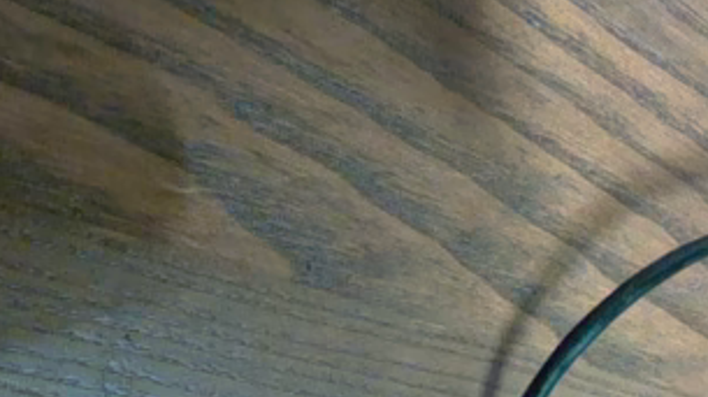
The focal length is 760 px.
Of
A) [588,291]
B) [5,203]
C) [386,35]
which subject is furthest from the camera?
[588,291]

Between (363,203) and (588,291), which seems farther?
(588,291)

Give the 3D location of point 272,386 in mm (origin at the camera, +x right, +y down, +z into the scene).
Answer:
(-15, 35, 142)

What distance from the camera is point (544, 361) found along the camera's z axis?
0.552ft

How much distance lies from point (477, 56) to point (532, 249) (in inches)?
1.71

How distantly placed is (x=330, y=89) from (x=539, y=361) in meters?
0.079

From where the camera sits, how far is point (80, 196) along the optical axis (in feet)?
0.403

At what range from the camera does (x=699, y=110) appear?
175 millimetres

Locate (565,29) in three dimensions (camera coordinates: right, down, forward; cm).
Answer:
(4.4, -3.5, 15.5)

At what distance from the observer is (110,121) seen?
123 mm

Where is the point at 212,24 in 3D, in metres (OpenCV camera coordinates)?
(-0.022, -0.028, 0.127)

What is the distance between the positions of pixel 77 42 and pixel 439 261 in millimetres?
75

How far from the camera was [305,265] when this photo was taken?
0.460 ft

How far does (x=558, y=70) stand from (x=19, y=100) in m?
0.100

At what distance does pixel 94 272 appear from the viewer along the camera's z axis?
0.126 m

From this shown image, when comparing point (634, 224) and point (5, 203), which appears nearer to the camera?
point (5, 203)

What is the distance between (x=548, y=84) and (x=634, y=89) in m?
0.025

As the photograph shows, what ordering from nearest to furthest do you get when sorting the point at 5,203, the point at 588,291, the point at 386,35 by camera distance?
the point at 5,203, the point at 386,35, the point at 588,291

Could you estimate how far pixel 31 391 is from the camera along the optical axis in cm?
12.5

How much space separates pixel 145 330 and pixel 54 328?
0.045ft

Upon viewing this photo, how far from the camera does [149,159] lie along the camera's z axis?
12.6 cm

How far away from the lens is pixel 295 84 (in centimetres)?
13.4
